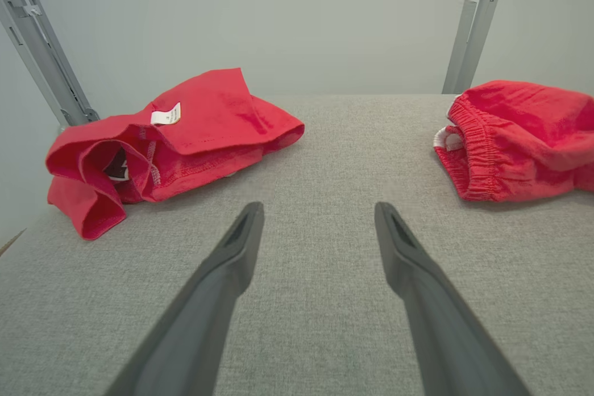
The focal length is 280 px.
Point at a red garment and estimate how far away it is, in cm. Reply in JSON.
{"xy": [233, 128], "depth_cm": 25.3}
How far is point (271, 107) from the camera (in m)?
0.288
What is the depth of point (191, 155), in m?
0.227
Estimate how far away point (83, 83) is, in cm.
71.5
